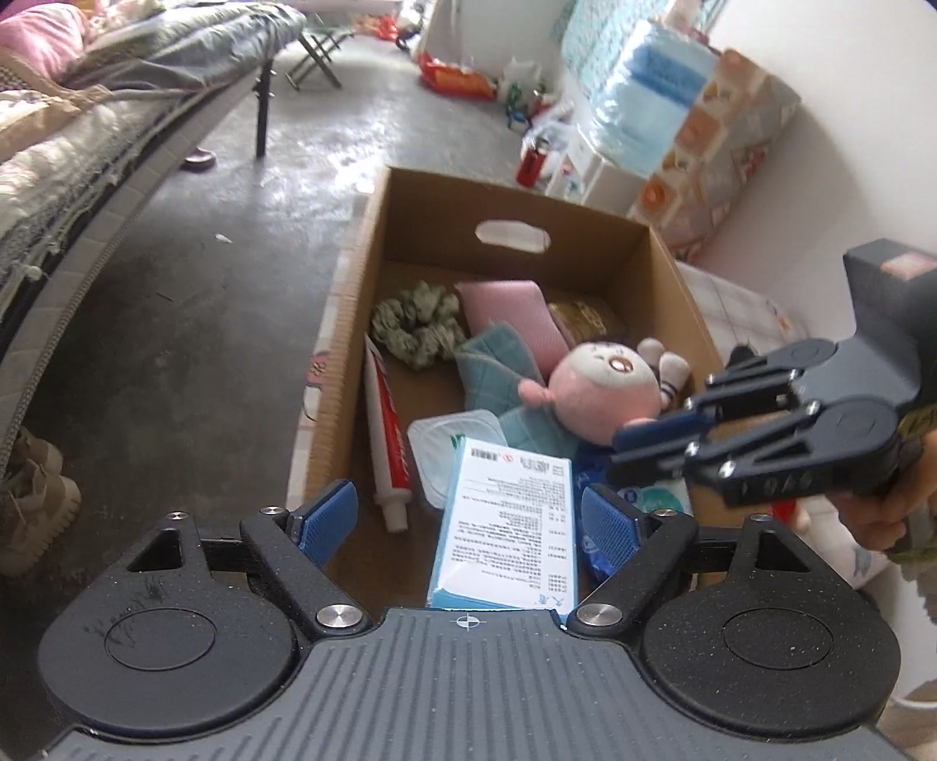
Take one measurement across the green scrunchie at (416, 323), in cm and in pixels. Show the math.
Real span: about 7.2 cm
Edge pixels: (404, 289), (430, 366)
Span in the image = sqrt((430 - 404)^2 + (366 - 289)^2) = 81 px
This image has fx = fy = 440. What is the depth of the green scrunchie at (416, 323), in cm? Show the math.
Depth = focal length * real span / span in the image = 440 * 7.2 / 81 = 39.1 cm
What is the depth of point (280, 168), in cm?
116.5
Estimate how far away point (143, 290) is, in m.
0.783
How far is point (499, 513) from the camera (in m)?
0.219
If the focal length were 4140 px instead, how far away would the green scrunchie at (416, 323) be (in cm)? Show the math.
Depth = focal length * real span / span in the image = 4140 * 7.2 / 81 = 368.0 cm
